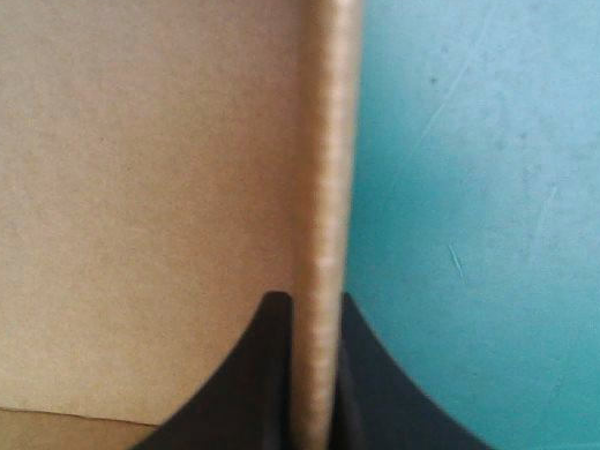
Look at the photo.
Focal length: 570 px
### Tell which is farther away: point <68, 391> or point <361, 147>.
I think point <68, 391>.

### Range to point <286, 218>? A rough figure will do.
Maybe 178mm.

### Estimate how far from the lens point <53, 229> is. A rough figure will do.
Approximately 188mm.

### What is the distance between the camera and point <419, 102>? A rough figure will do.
Close to 169mm.

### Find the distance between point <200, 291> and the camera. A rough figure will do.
It's about 188mm away.

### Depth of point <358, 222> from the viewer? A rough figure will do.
Around 181mm.

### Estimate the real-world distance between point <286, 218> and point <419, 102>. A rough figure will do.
Approximately 54mm.

